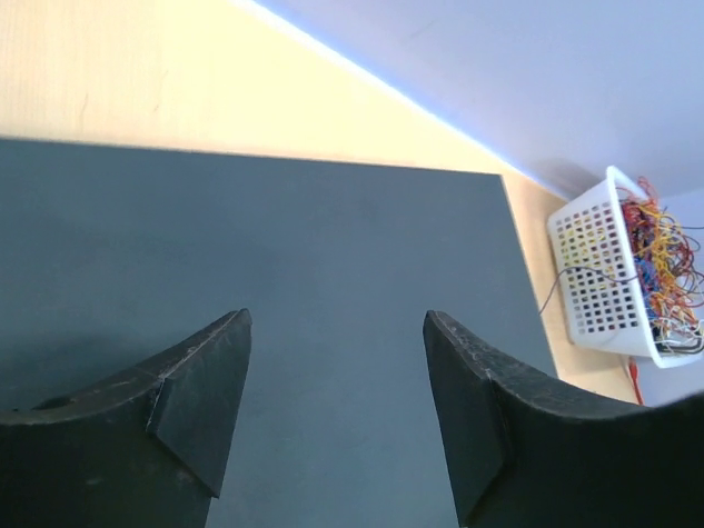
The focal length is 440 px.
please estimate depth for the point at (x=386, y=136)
40.1 cm

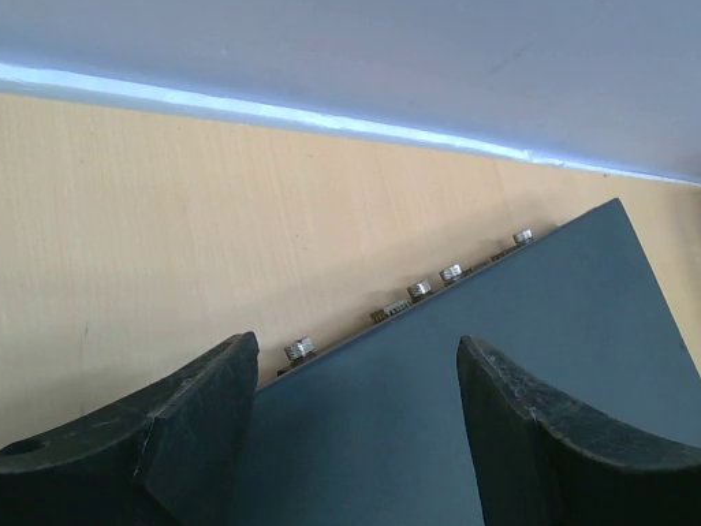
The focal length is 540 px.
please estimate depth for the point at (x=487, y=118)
30.7 cm

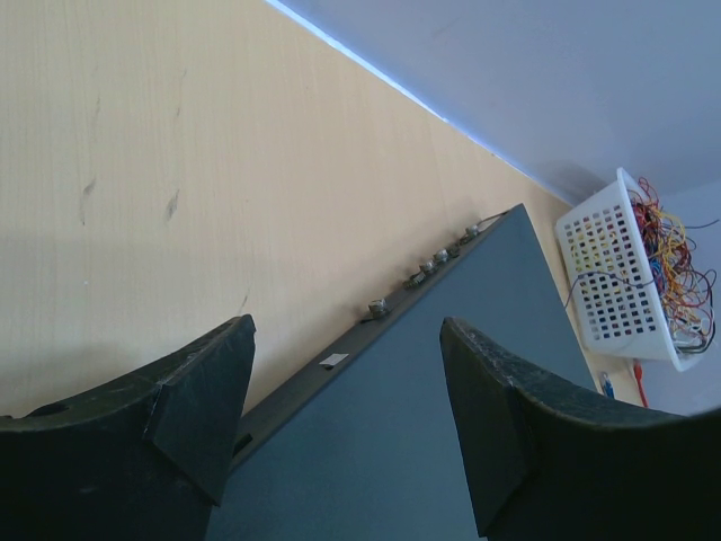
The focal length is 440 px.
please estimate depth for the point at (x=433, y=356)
23.9 cm

